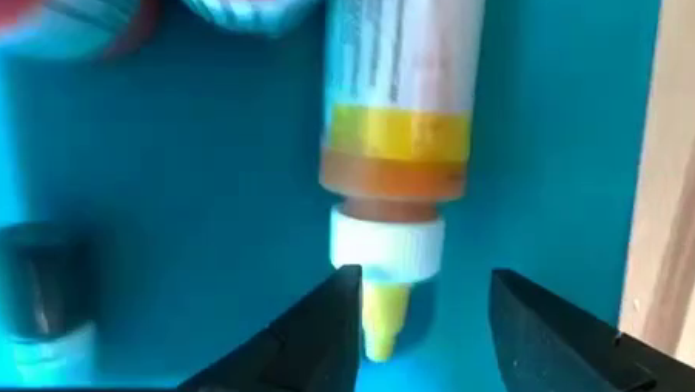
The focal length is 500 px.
The straight-line distance between the tub floor @ column 202, row 156 and the surface at column 130, row 250 is 2.8 centimeters.
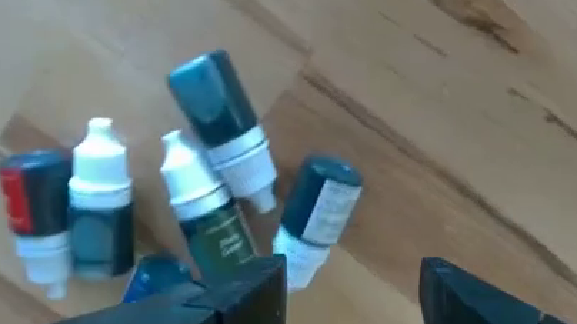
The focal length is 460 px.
The straight-line distance between the surface at column 306, row 117 and the dark-bodied vial @ column 223, row 109 is 2.8 centimeters.
